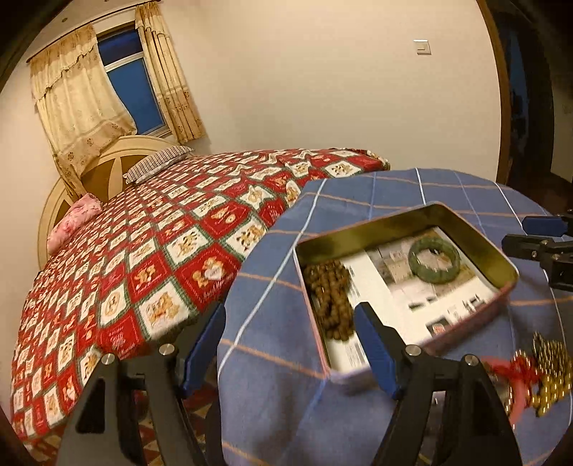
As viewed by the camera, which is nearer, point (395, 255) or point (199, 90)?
point (395, 255)

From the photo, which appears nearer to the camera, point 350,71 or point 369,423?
point 369,423

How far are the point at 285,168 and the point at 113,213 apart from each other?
3.528 feet

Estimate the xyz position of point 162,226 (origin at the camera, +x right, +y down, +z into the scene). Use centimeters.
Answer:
(-31.6, -5.2, 48.6)

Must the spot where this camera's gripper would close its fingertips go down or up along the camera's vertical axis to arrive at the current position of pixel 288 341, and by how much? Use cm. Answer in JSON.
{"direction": "down", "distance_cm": 5.2}

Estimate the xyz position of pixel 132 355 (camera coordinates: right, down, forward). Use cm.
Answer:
(-23.0, 15.9, 23.5)

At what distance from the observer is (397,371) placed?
0.063 meters

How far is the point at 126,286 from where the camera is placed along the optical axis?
0.320m

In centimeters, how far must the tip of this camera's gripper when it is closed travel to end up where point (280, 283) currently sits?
11.9

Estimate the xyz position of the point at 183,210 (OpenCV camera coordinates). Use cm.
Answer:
(-28.0, -9.8, 53.5)

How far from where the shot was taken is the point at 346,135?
4.661ft

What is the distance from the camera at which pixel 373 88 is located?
3.422 ft

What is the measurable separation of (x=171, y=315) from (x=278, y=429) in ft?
0.740

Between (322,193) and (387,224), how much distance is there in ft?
0.493

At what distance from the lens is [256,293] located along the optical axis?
244 millimetres

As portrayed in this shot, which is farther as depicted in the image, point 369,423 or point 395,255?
point 395,255

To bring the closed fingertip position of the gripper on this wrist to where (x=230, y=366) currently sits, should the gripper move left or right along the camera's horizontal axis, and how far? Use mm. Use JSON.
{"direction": "left", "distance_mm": 53}

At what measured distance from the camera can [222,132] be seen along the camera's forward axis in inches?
83.26

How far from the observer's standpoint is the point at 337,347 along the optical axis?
0.177m

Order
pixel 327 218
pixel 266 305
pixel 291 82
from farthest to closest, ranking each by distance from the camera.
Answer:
pixel 291 82, pixel 327 218, pixel 266 305

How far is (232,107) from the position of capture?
1.979 metres

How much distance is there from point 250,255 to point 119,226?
0.754 m

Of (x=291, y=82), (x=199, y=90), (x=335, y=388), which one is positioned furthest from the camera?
(x=199, y=90)

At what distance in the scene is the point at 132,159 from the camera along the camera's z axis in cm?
150.8

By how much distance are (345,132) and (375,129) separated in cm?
24.5

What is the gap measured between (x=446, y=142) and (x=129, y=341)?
1.560m

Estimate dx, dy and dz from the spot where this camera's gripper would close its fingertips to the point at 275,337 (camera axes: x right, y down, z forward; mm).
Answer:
(-12, 50, 63)
